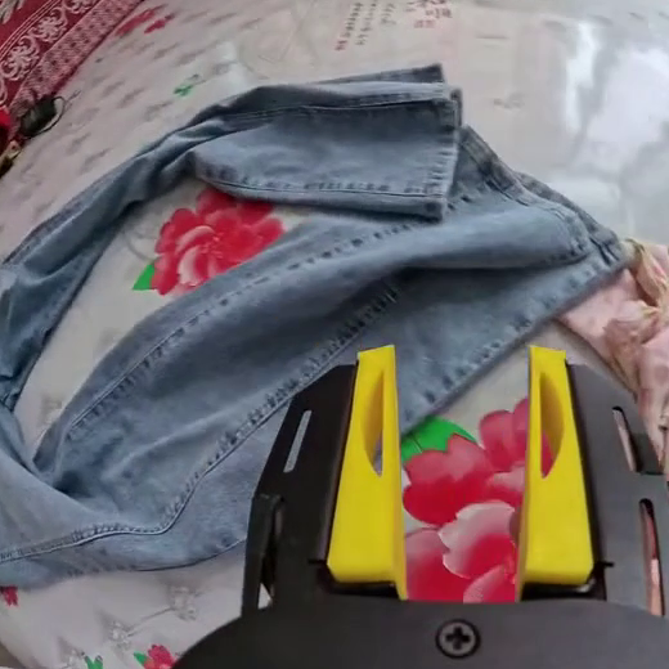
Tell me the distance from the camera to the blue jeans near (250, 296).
16.1 inches.

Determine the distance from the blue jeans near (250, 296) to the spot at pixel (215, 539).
10.9 inches.

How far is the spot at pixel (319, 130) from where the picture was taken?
19.9 inches.

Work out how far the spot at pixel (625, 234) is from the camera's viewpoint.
13.4 inches.

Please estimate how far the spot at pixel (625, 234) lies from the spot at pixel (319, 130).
17.8 inches.

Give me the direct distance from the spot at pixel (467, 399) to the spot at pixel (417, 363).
2.5 inches.

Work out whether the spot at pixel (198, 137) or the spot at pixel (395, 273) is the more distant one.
The spot at pixel (198, 137).

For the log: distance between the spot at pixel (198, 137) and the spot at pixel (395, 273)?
17.2 inches.

